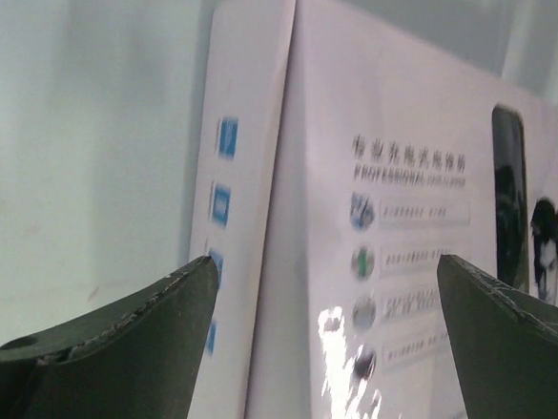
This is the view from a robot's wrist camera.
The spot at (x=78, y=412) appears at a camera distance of 0.07 meters.
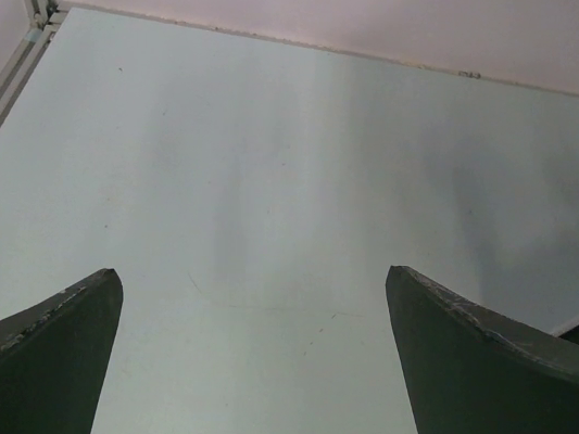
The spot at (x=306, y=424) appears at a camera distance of 0.37 meters.
